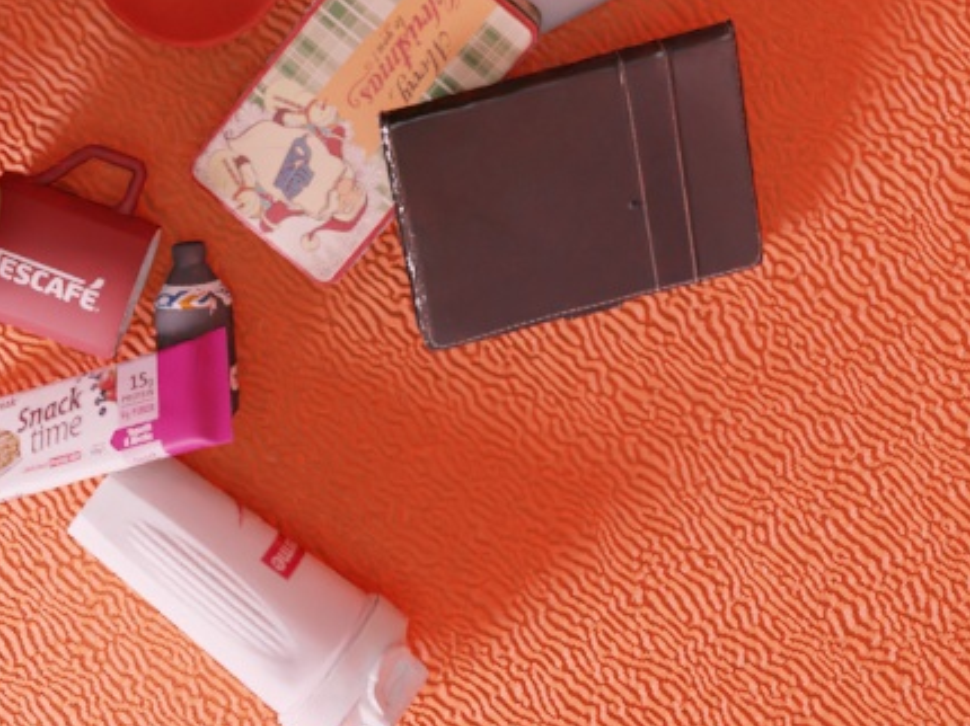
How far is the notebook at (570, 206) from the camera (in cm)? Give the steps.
Opposite edges: (397, 231), (749, 141)
Actual size ≈ 20.8 cm
Apparent size = √((749 − 397)² + (231 − 141)²) = 363 px
Focal length ≈ 2070 px
Depth = focal length × actual size ÷ apparent size = 2070 × 20.8 ÷ 363 = 118.6 cm
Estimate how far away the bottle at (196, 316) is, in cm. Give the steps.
Opposite edges: (177, 242), (233, 413)
Actual size ≈ 10.6 cm
Apparent size = √((233 − 177)² + (413 − 242)²) = 180 px
Depth = focal length × actual size ÷ apparent size = 2070 × 10.6 ÷ 180 = 121.9 cm
